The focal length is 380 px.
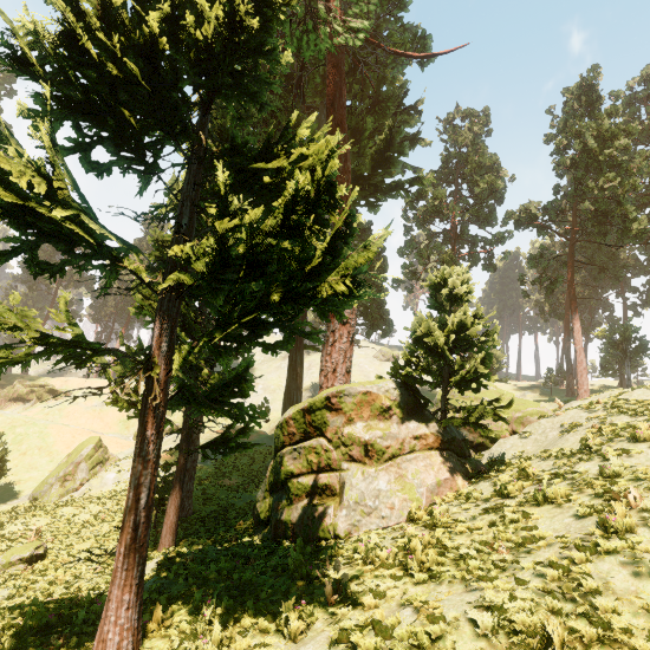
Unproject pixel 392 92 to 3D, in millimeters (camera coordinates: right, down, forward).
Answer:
(6199, -21002, 33893)

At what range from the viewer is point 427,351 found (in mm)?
14498

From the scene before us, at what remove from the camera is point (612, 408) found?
15.1 meters

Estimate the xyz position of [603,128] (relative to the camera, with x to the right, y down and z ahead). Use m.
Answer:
(23.44, -16.53, 30.87)

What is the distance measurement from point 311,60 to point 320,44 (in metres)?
15.5

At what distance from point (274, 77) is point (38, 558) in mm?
35967

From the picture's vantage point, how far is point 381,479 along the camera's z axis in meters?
12.9

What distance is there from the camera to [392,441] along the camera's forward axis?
1353 centimetres

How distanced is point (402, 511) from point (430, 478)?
1536 mm

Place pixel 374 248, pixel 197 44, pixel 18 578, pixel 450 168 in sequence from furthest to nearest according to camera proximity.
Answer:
1. pixel 450 168
2. pixel 18 578
3. pixel 197 44
4. pixel 374 248

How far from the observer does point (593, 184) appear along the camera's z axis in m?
30.4

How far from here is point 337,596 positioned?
7.23 metres

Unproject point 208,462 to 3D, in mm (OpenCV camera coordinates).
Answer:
(-10391, 12375, 34440)

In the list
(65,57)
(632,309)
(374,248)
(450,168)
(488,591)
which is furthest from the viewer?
(632,309)

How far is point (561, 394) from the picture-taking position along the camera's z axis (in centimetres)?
4844

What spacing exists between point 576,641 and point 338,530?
26.5 ft

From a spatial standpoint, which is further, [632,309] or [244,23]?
[632,309]

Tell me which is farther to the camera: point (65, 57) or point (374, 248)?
point (65, 57)

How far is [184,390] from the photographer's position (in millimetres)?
9087

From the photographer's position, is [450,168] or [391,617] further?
[450,168]

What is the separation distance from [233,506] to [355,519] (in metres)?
15.7

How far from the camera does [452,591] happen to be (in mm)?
6666

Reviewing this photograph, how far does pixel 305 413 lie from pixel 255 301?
8.38m
